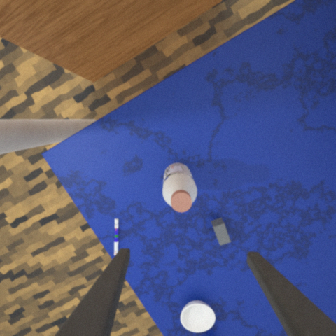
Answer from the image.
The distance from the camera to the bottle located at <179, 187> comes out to 337mm.
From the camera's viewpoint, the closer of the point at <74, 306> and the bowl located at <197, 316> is the bowl located at <197, 316>.
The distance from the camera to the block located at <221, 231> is 464mm.
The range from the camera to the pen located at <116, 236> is 492mm.
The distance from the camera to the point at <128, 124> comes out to 447mm.
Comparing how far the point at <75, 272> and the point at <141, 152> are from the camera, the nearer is the point at <141, 152>.
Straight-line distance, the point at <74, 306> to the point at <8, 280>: 510mm.
